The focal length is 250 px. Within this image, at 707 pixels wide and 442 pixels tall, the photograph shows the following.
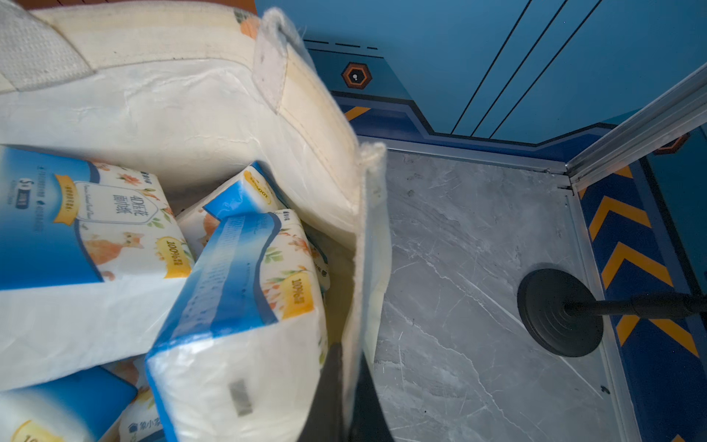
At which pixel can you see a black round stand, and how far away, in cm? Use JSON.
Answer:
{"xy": [558, 313], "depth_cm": 35.3}

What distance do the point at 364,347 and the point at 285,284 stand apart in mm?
167

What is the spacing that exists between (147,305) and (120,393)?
0.089 m

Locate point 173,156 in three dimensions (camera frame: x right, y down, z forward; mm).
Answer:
(-153, -50, 220)

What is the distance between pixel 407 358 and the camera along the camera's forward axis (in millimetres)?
343

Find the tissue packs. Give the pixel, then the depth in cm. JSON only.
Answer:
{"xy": [245, 275], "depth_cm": 14.4}

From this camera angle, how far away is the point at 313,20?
0.321m

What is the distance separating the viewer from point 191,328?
0.109 meters

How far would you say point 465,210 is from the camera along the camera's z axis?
0.429 m

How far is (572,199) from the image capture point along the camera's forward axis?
1.526 ft

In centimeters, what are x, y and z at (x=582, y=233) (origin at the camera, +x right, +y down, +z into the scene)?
(42.9, 2.9, 44.9)

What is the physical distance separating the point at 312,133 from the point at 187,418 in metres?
0.134

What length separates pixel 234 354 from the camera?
4.36 inches

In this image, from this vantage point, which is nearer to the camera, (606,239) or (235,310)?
(235,310)

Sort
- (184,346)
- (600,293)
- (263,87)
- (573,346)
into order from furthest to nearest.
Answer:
1. (600,293)
2. (573,346)
3. (263,87)
4. (184,346)

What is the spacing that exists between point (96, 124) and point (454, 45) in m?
0.387

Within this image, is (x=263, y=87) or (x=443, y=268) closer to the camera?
(x=263, y=87)

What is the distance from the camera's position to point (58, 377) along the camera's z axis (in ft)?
0.510

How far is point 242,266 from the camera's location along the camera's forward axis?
14.9 centimetres
